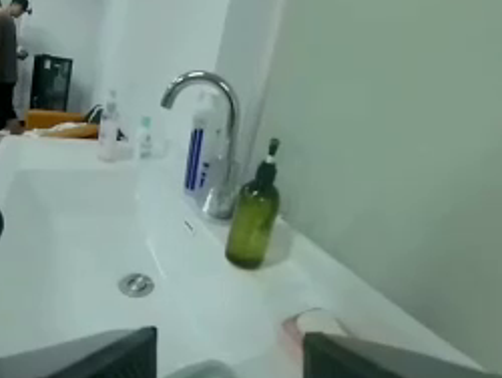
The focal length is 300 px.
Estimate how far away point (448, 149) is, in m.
0.430
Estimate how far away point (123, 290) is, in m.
0.531
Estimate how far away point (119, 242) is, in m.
0.657
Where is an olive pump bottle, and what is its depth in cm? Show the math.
Position in the image: (258, 200)
Endpoints: (242, 265), (275, 139)
Size in the image = √((275 − 242)² + (265 − 139)²) = 130 px
Actual size ≈ 18.0 cm
Distance = focal length × actual size ÷ size in the image = 300 × 18.0 ÷ 130 = 41.5 cm
